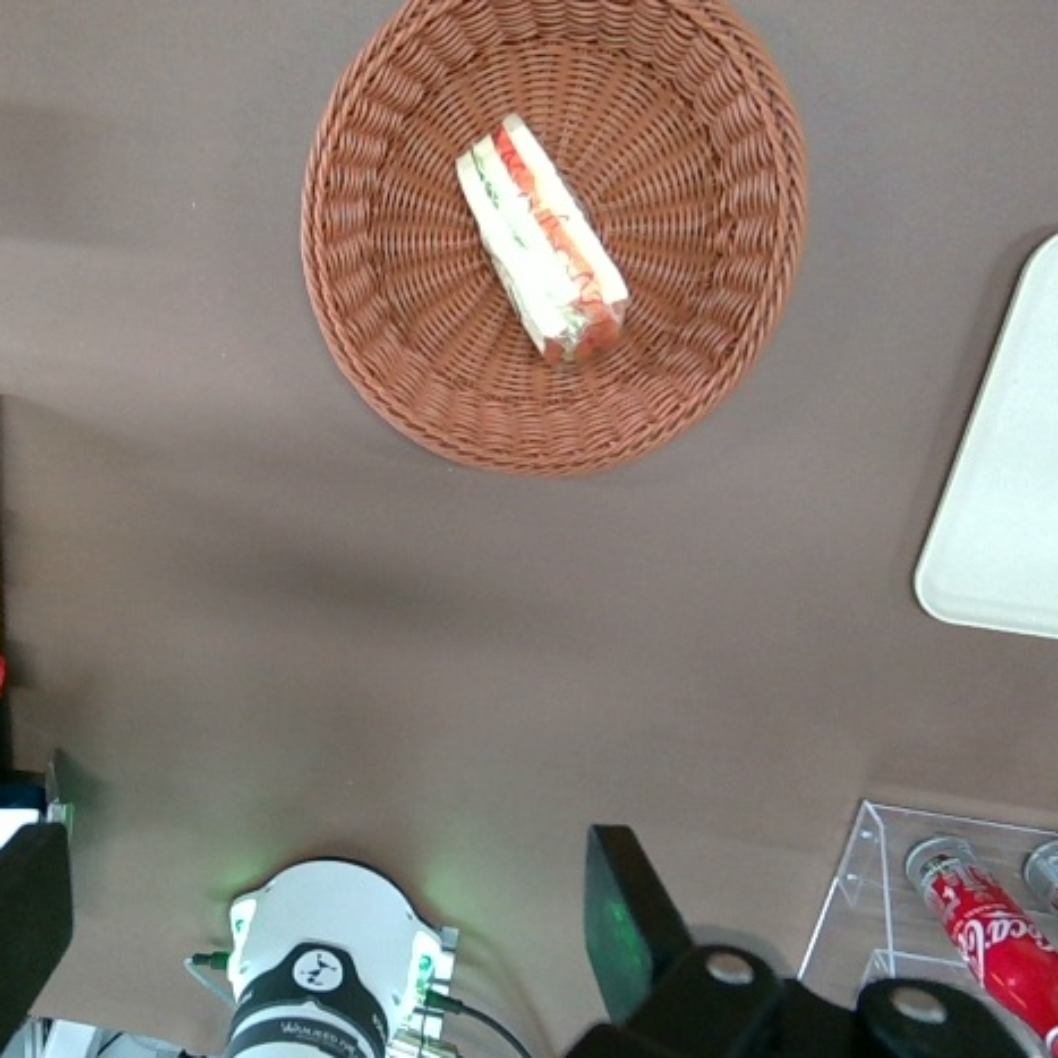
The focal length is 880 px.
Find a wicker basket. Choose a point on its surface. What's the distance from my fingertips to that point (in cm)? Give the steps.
Where the fingertips would meet: at (335, 837), depth: about 16.3 cm
Wicker basket: at (417, 340), depth: about 59.6 cm
Ahead = object depth - fingertip depth = 59.6 - 16.3 = 43.3 cm
Right of the fingertips: about 2.4 cm
Down from the fingertips: about -19.8 cm
Straight-line distance = sqrt(ahead^2 + right^2 + down^2) = sqrt(43.3^2 + 2.4^2 + (-19.8)^2) = 47.7 cm
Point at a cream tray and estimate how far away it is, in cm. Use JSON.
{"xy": [1041, 454], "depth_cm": 57.5}
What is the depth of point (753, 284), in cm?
52.6
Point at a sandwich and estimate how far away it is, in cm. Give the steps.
Position in the image: (540, 236)
Opposite edges: (497, 267), (583, 216)
Apparent size = sqrt((583 - 497)^2 + (267 - 216)^2) = 100 px
Real size: about 5.4 cm
Distance = focal length * real size / apparent size = 880 * 5.4 / 100 = 47.5 cm
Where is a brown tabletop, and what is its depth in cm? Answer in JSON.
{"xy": [350, 590], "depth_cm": 67.0}
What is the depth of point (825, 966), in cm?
73.5
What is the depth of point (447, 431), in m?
0.581
